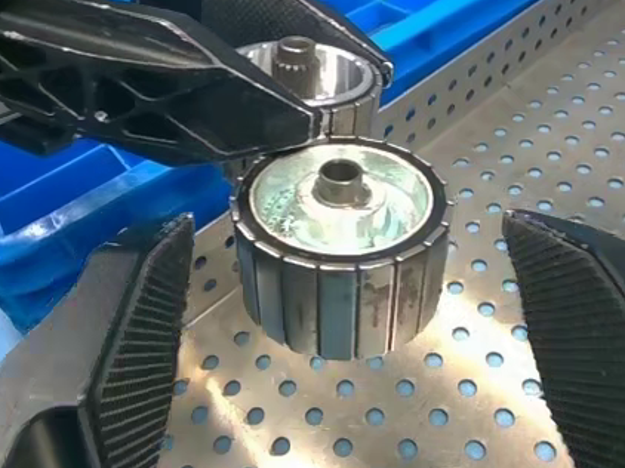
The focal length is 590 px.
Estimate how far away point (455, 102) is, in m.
0.304
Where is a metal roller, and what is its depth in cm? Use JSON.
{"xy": [341, 219], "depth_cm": 10.5}
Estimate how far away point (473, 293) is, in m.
0.231
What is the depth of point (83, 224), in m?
0.217
